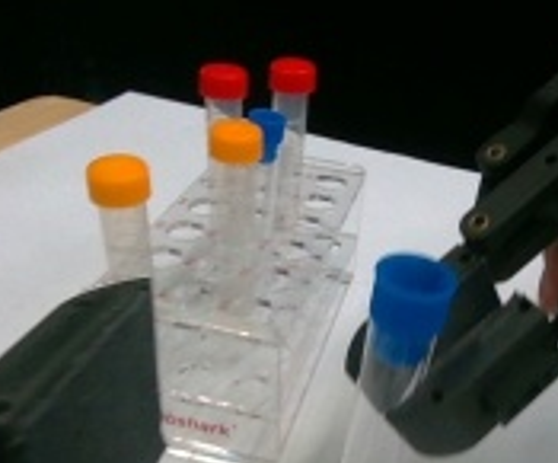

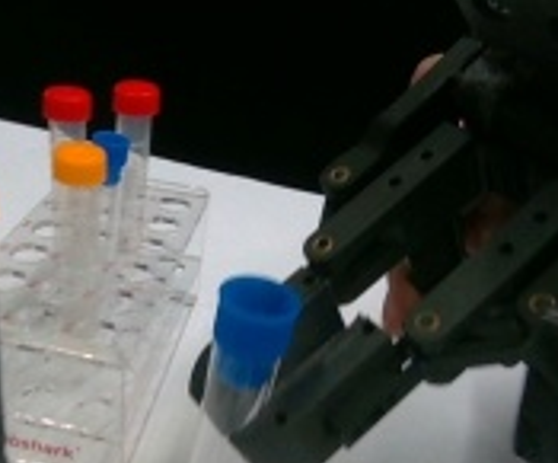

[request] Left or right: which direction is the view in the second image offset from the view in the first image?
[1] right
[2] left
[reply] [1]
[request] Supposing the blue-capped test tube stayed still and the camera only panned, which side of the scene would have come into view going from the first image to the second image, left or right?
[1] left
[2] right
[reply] [2]
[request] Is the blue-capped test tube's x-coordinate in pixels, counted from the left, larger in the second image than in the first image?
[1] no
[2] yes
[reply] [1]
